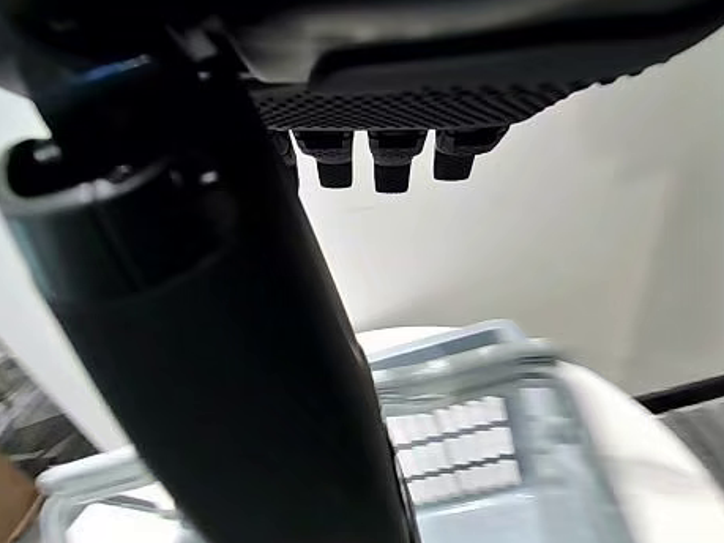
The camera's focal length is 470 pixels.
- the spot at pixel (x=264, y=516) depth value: 0.069 m
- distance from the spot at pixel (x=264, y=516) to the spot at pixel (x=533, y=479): 0.461 m
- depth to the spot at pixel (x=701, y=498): 0.409 m
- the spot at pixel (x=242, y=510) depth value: 0.068 m
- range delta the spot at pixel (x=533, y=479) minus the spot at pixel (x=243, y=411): 0.396 m
